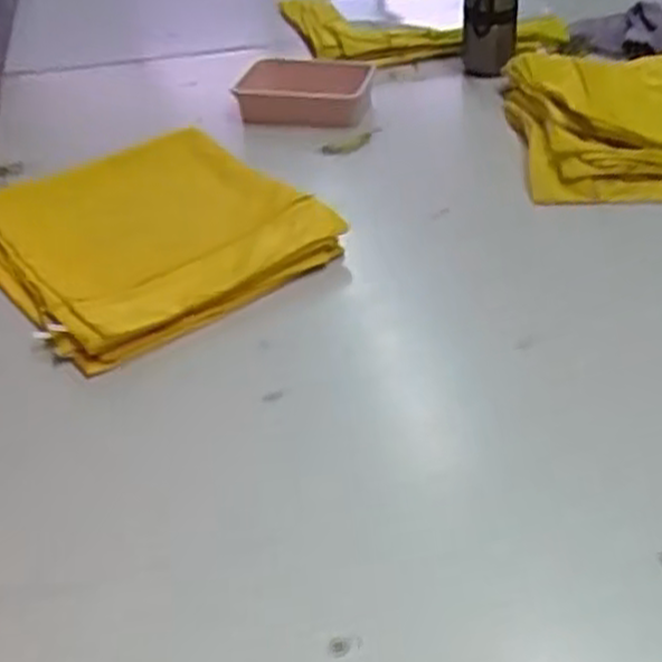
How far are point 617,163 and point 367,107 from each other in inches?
12.93

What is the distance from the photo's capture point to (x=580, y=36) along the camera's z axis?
1359 millimetres

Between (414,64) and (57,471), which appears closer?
(57,471)

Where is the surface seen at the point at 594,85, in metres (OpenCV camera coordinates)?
(0.363, -0.339, 1.165)

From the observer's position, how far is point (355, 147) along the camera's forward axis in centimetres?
110.2

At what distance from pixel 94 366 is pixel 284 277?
19.4 centimetres

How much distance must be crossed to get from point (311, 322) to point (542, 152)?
383 mm

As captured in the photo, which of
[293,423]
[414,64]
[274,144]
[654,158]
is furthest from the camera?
[414,64]

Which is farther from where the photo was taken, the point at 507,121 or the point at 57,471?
the point at 507,121

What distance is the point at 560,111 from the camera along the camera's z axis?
3.273ft

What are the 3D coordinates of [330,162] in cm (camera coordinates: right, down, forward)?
(0.0, -20.6, 106.0)

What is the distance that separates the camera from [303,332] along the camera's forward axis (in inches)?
29.99

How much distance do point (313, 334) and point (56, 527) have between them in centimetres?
27.8

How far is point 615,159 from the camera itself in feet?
3.102

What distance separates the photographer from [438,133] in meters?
1.088

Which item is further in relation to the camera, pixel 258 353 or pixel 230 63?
pixel 230 63

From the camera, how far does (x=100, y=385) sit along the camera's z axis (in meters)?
0.745

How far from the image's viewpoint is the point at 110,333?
0.739 meters

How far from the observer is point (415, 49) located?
4.289 feet

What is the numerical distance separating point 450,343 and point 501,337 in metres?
0.044

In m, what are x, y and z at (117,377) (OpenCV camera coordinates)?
(-0.180, 0.040, 0.743)

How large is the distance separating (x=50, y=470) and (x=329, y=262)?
0.317 metres

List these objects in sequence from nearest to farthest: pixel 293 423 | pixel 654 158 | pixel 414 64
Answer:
pixel 293 423, pixel 654 158, pixel 414 64
